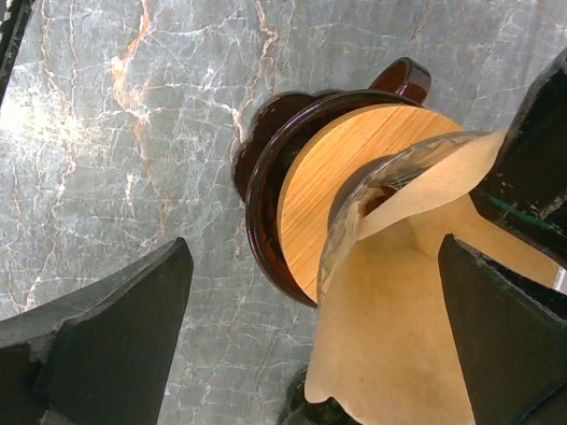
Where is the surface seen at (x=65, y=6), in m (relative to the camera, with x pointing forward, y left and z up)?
(0.231, 0.106, 0.101)

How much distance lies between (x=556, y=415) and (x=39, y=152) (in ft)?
0.83

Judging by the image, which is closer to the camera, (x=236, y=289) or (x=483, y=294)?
(x=483, y=294)

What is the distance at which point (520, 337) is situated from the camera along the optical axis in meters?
0.09

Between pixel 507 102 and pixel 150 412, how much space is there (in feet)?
0.96

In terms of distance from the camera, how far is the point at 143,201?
27.1cm

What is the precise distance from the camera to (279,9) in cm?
25.3

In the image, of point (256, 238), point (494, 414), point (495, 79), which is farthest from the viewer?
point (495, 79)

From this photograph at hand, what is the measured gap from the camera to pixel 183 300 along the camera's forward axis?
0.14 meters

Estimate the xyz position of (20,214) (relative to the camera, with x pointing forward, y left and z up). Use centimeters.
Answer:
(25.9, 13.9, -0.1)

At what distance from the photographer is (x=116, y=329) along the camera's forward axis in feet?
0.32

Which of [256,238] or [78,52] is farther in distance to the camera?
[78,52]

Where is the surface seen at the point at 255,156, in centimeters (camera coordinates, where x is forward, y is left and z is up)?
(27.2, 1.6, 3.3)

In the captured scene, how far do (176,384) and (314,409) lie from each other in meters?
0.09

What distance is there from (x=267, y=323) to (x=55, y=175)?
0.517 feet

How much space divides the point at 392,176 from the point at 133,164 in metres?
0.16

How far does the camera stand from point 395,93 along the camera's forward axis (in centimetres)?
19.8

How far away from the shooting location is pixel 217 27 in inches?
9.81

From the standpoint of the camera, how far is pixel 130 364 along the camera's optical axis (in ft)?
0.34

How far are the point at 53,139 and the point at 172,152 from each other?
0.197 feet

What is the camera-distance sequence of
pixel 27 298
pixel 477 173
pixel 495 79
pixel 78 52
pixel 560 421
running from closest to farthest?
pixel 560 421
pixel 477 173
pixel 78 52
pixel 27 298
pixel 495 79

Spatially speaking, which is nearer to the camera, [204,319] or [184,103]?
[184,103]

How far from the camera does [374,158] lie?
7.46 inches
